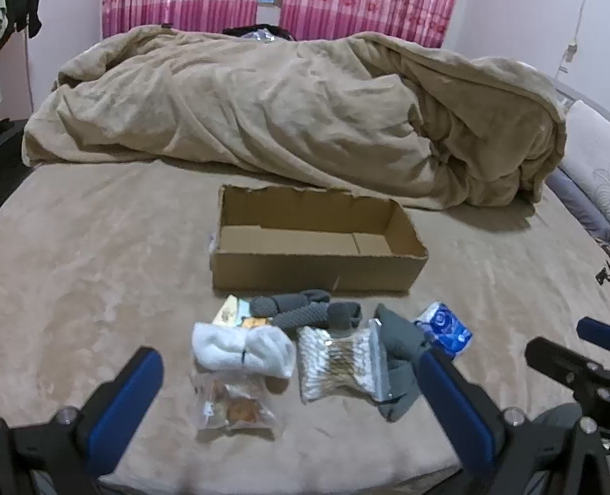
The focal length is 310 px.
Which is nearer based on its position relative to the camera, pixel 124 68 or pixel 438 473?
pixel 438 473

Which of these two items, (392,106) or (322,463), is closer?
(322,463)

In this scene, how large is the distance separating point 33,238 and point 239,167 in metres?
0.387

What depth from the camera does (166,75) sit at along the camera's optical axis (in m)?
0.460

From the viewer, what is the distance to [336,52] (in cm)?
61.6

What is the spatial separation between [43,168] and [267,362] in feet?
2.066

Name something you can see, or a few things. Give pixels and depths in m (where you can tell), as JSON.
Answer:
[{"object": "blue packet", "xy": [443, 328], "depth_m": 0.346}, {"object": "rumpled beige duvet", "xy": [291, 112], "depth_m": 0.490}, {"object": "small yellow packet", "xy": [233, 312], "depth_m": 0.299}, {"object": "dark grey patterned sock", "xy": [305, 314], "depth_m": 0.297}, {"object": "clear snack bag", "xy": [236, 410]}, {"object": "empty cardboard box", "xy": [315, 272], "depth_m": 0.338}]

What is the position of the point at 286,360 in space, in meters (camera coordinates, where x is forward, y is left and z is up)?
(0.255, 0.016, -0.098)

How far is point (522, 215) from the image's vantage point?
0.719 meters

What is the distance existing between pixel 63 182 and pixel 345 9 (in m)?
2.660

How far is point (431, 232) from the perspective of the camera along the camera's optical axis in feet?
1.750

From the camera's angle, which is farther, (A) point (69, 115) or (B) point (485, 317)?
(A) point (69, 115)

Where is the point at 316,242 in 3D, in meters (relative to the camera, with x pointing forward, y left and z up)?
(0.435, -0.017, 0.007)

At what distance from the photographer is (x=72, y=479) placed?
0.130 feet

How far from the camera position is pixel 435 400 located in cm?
9.3

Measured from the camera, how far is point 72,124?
461 mm

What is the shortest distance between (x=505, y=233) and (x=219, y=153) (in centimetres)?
64.0

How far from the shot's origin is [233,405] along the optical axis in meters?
0.231
